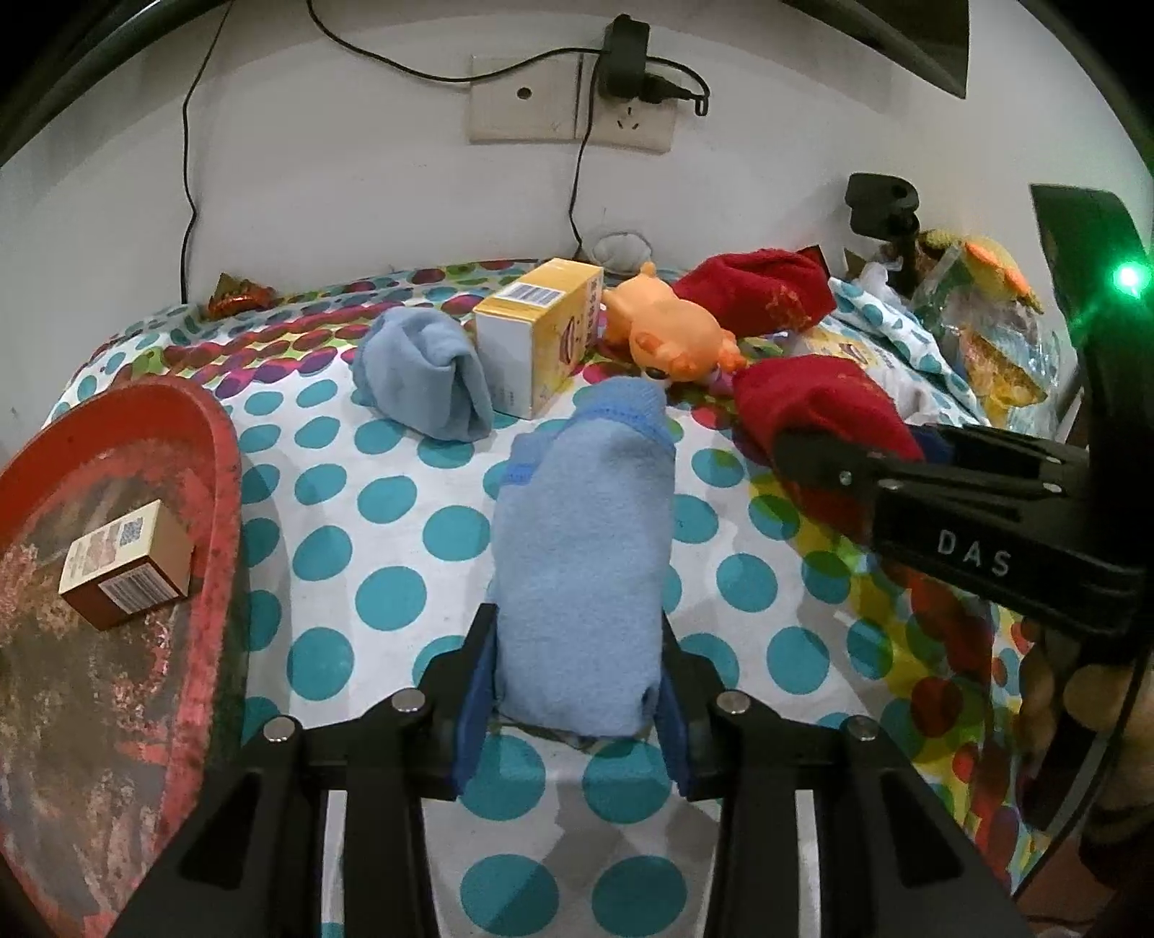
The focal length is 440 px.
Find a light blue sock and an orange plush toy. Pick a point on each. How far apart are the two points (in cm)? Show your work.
Light blue sock: pixel (583, 525), depth ≈ 9.9 cm
Orange plush toy: pixel (675, 337), depth ≈ 19.6 cm
Gap in the image plane ≈ 9.5 cm
Depth gap = 19.6 - 9.9 = 9.7 cm
Straight-line distance = √(gap in the image plane² + depth gap²) = √(9.5² + 9.7²) = 13.6 cm
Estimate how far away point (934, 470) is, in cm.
9.1
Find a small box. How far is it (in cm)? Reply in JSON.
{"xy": [534, 327], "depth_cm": 16.6}
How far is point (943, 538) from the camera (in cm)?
7.3
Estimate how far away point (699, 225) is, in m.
0.350
